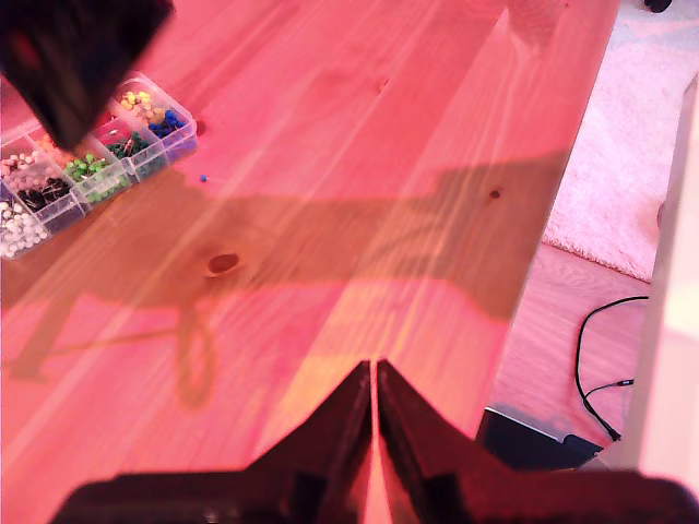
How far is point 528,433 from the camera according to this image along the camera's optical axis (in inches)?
36.65

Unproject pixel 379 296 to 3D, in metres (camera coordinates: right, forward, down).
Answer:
(0.012, 0.257, 0.015)

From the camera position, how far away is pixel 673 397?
0.754ft

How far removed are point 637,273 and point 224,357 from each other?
1185 millimetres

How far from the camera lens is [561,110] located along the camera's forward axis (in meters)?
0.345

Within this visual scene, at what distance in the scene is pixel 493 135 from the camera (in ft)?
1.070

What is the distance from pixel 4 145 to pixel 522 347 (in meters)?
0.985

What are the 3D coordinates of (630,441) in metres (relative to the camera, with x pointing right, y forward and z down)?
(0.125, 0.227, 0.079)

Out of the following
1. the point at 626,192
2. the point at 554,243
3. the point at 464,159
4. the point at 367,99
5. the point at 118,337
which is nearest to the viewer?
the point at 118,337

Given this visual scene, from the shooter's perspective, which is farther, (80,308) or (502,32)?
(502,32)

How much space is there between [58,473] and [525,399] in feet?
3.081

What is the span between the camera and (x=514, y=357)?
3.426 ft

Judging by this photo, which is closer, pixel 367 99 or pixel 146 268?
pixel 146 268

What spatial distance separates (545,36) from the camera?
38.9cm

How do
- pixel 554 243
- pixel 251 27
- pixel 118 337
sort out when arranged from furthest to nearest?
pixel 554 243 → pixel 251 27 → pixel 118 337

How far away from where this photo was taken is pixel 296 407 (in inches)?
8.82

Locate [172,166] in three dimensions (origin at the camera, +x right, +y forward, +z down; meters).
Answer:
(-0.109, 0.293, -0.060)

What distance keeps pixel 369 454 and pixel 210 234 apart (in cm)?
18.5

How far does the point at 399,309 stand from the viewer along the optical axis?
0.834ft

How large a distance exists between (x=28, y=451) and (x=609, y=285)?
3.905 feet

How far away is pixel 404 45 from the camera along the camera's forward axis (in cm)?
36.9

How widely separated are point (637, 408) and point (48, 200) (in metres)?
0.315

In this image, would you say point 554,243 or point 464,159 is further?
point 554,243
